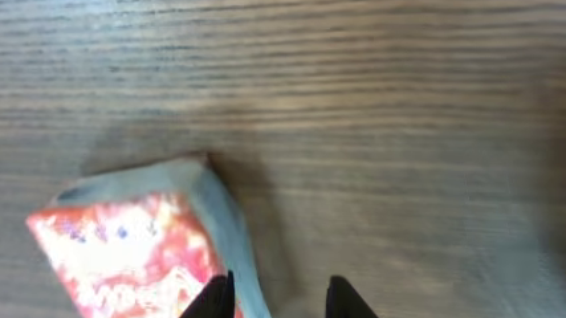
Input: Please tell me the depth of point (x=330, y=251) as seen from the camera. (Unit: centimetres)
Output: 14.5
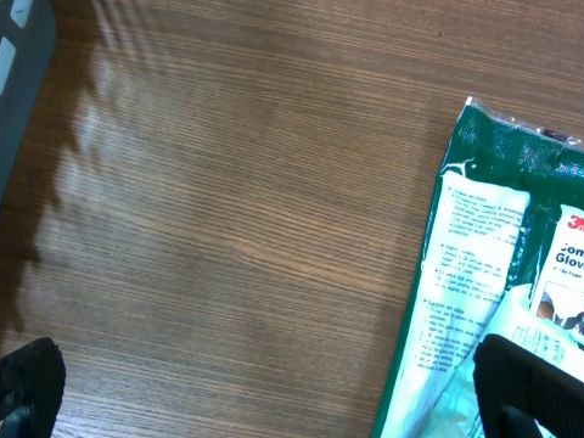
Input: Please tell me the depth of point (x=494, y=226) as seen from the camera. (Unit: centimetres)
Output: 23.7
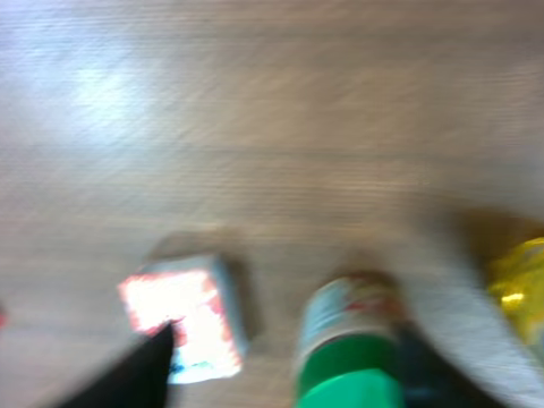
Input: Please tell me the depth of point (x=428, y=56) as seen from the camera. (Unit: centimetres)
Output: 17.9
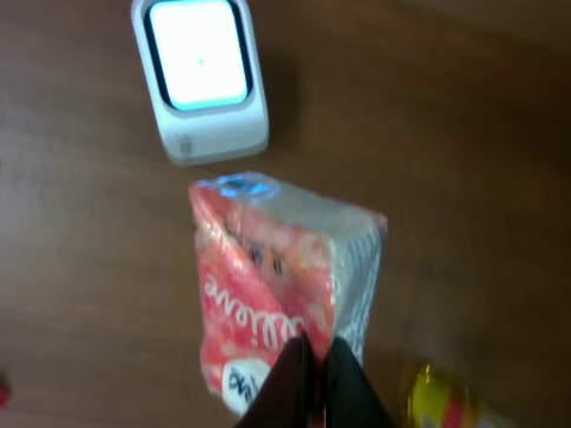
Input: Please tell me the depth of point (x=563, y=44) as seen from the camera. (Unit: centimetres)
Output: 42.4
